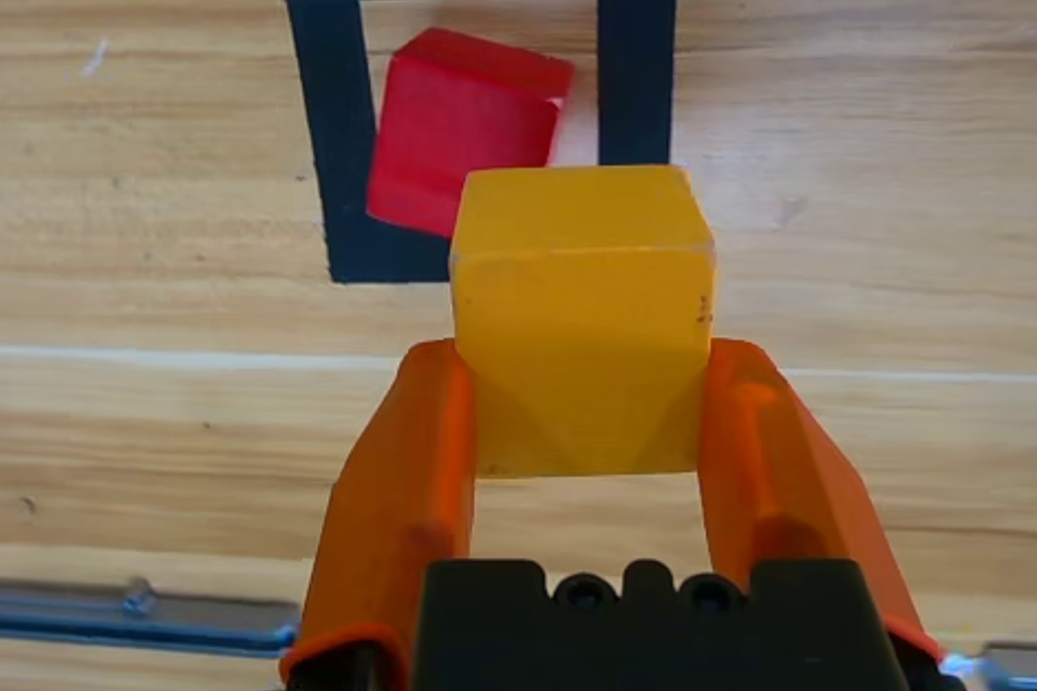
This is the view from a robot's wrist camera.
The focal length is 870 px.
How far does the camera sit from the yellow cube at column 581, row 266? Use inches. 5.0 inches.
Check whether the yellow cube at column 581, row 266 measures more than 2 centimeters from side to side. Yes.
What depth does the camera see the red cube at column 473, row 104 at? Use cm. 19.3 centimeters.
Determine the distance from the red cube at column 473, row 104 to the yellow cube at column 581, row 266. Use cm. 8.1 centimeters.
